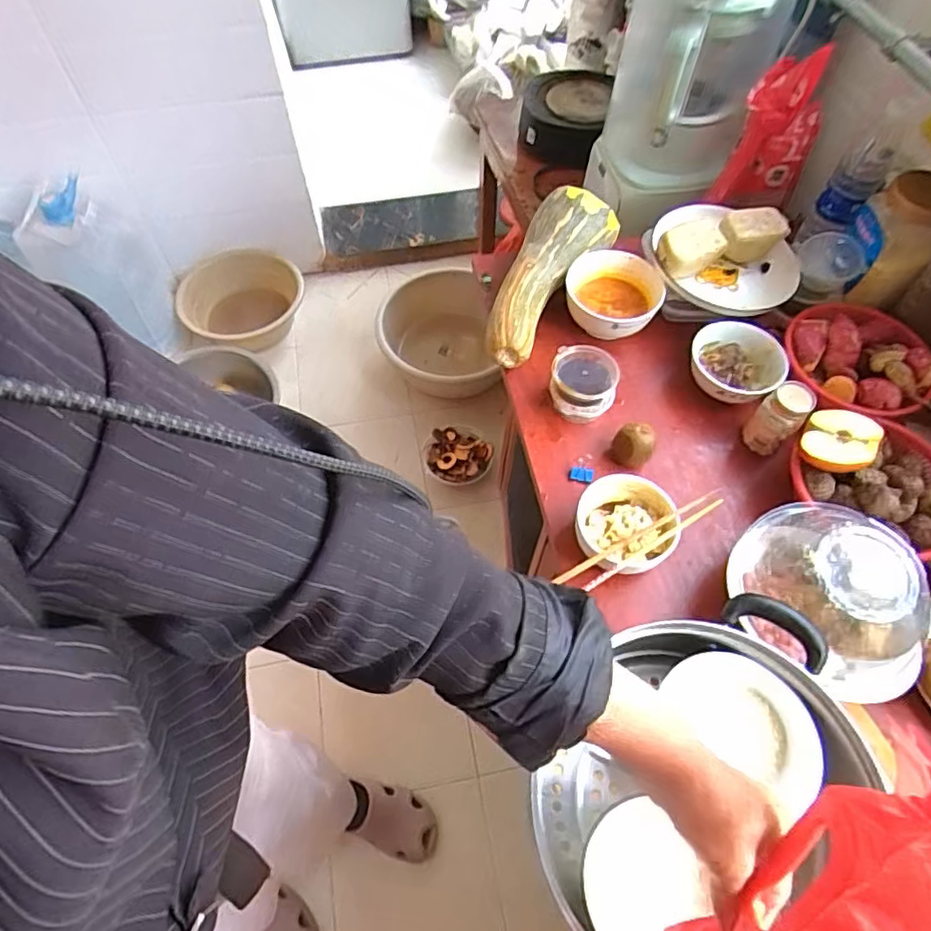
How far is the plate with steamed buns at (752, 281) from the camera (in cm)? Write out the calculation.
Opposite edges: (654, 226), (789, 300)
True size: about 20.7 cm
Apparent size = sqrt((789 - 654)^2 + (300 - 226)^2) = 154 px
Focal length: about 610 px
Distance from the camera = focal length * true size / apparent size = 610 * 20.7 / 154 = 82.0 cm
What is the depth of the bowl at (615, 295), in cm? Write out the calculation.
Opposite edges: (565, 293), (666, 293)
True size: about 13.7 cm
Apparent size = 666 - 565 = 101 px
Distance from the camera = focal length * true size / apparent size = 610 * 13.7 / 101 = 82.7 cm
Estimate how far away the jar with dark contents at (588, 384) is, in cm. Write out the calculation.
Opposite edges: (584, 345), (584, 423)
True size: about 9.6 cm
Apparent size = 423 - 345 = 78 px
Distance from the camera = focal length * true size / apparent size = 610 * 9.6 / 78 = 75.1 cm
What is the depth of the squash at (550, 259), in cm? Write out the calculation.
Opposite edges: (603, 200), (490, 352)
True size: about 25.0 cm
Apparent size = sqrt((603 - 490)^2 + (352 - 200)^2) = 189 px
Distance from the camera = focal length * true size / apparent size = 610 * 25.0 / 189 = 80.7 cm
